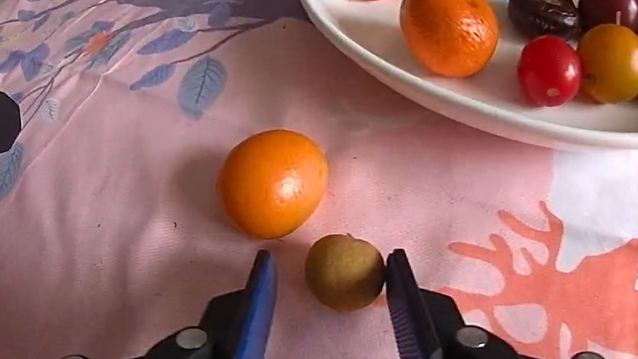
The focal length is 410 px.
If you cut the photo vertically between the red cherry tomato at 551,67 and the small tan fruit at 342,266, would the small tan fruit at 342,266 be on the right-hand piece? no
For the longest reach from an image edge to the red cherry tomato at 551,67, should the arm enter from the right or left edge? left
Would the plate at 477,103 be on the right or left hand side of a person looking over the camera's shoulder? right
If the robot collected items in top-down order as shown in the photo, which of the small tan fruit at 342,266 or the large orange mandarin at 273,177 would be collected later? the small tan fruit
